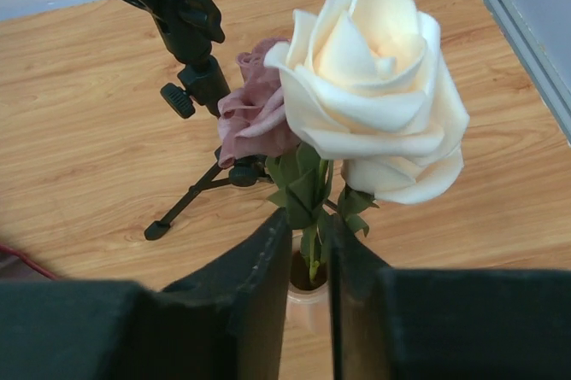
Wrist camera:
> For this image, determine the depth of the cream rose near column 375, row 110. Measure in millimetres.
91
> Tell me the gap between the fingertips and the vase near column 307, row 302. Measure in millimetres.
52
> How far does the hand need to go straight ahead to be even with the black tripod near column 181, row 8 (millimetres)?
77
> Does the end effector need a leftward or rightward shift to align with the cream rose near column 375, row 110?
right
